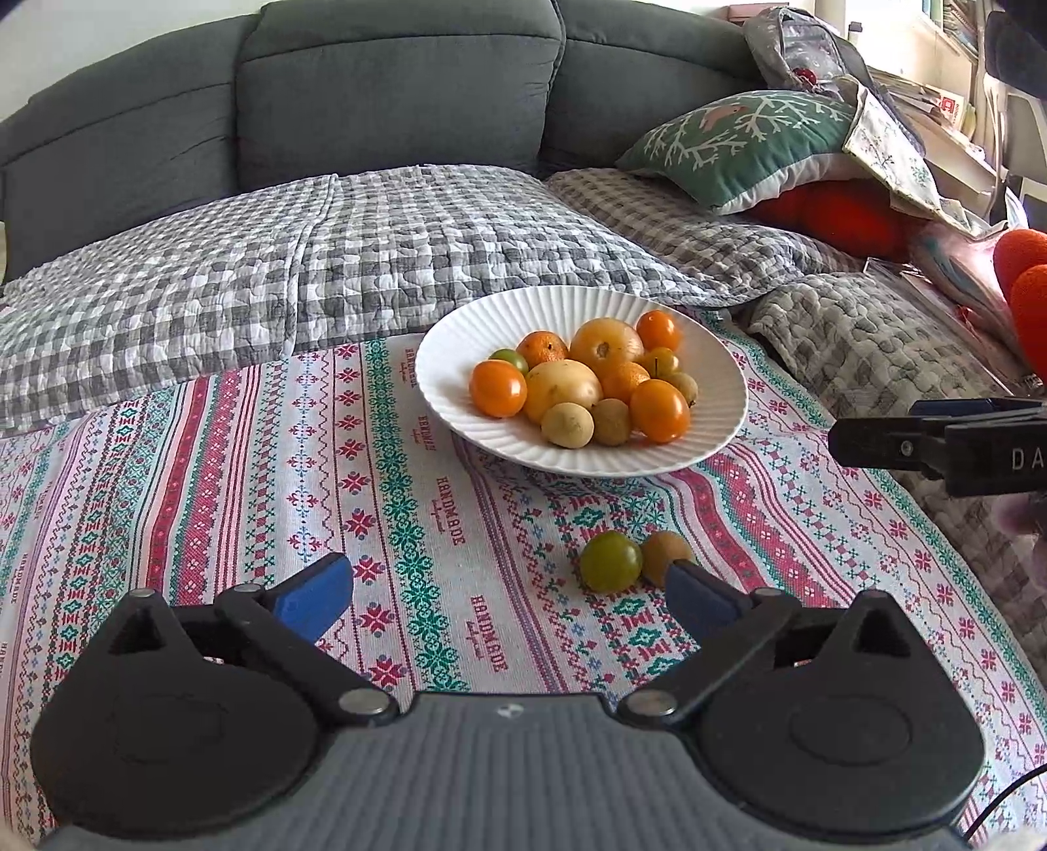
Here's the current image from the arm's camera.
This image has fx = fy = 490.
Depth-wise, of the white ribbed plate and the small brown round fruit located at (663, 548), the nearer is the small brown round fruit.
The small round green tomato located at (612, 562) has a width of 0.029m.
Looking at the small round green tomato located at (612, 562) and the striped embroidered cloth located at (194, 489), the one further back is the striped embroidered cloth.
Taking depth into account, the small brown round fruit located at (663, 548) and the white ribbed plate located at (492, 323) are 0.213m apart.
